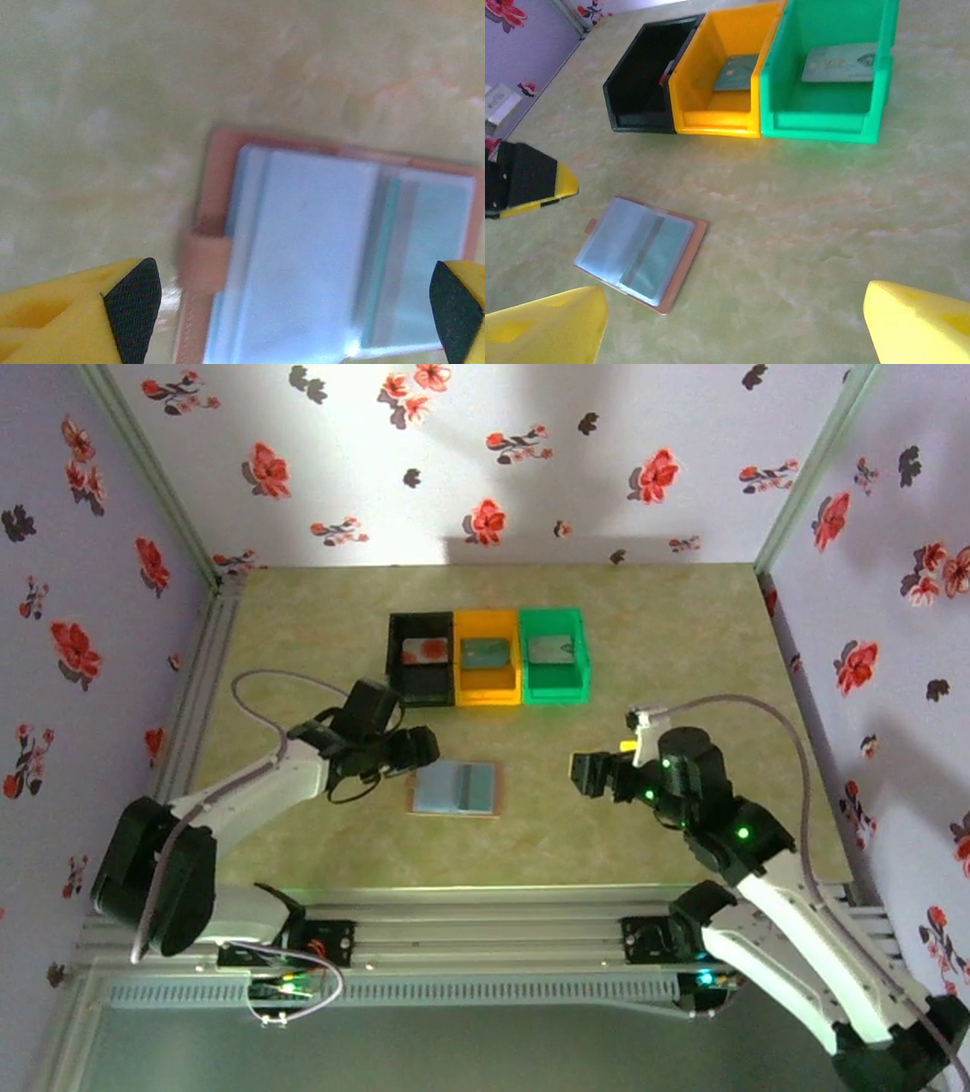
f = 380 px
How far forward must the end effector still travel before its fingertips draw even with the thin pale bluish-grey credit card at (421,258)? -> 2.8 inches.
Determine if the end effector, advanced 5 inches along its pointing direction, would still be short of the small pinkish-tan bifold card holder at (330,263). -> No.
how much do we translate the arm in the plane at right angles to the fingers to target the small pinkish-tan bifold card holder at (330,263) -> Right 0.6 inches / down 2.3 inches.
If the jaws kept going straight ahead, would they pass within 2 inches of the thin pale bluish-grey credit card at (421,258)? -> No.
